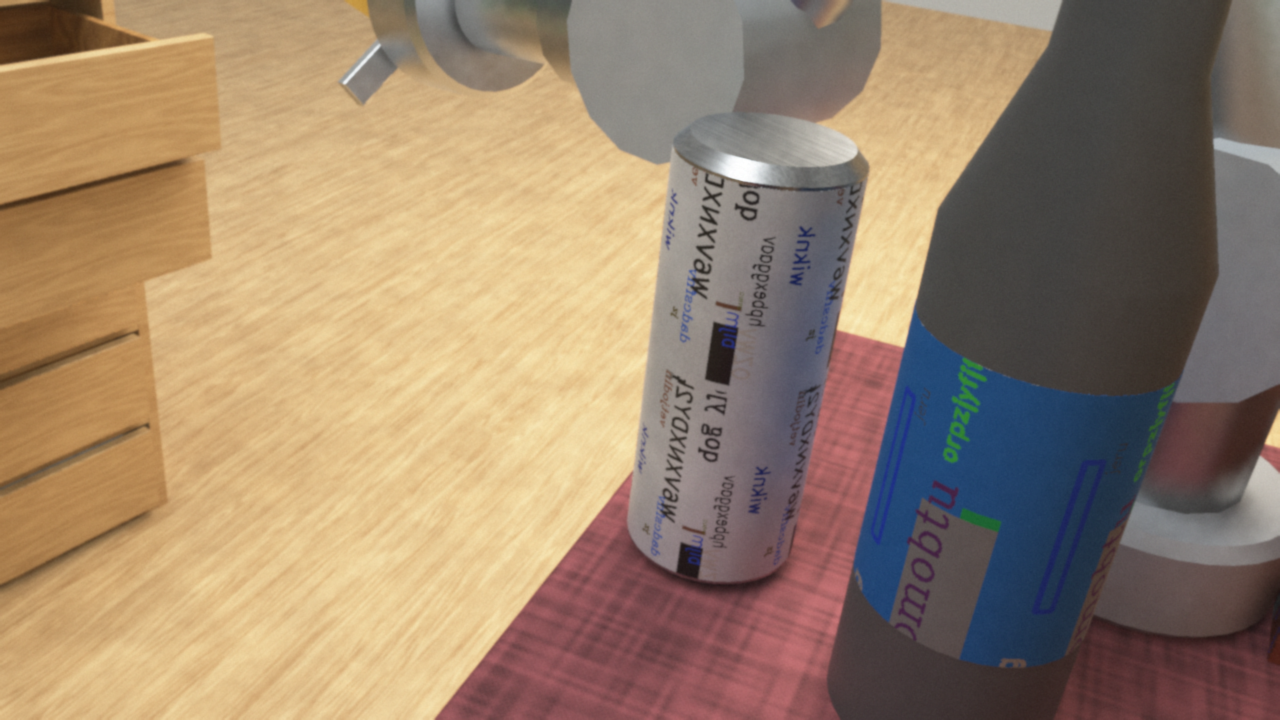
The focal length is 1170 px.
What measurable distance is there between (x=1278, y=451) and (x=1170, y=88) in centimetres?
29.8

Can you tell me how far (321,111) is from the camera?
2.636 m

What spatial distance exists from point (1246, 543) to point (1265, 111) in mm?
125

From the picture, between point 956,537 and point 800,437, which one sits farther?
point 800,437

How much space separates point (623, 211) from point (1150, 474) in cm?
197.1

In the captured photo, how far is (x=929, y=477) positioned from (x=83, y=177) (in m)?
0.850

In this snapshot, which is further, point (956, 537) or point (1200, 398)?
point (1200, 398)

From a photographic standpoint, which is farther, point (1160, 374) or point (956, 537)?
point (956, 537)

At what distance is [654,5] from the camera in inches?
13.85

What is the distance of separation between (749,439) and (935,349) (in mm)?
80

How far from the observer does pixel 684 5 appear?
344mm

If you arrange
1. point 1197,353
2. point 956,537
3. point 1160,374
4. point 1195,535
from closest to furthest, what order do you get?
point 1160,374, point 956,537, point 1197,353, point 1195,535

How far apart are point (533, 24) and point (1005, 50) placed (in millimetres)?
3871

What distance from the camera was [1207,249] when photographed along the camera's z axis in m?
0.237

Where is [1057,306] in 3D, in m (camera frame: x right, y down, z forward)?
(0.084, -0.011, 0.234)

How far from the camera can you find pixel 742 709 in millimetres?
311

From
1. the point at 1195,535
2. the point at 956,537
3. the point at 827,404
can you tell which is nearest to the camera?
the point at 956,537

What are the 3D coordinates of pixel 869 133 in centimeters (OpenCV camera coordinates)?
(57.6, -56.8, 293.1)

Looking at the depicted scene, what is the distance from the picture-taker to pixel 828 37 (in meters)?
0.367

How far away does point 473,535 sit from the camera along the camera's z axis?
4.406 ft

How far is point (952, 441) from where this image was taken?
0.848 feet

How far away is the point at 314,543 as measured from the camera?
1301mm

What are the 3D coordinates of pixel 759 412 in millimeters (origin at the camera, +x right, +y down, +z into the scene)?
(33, 14, 322)
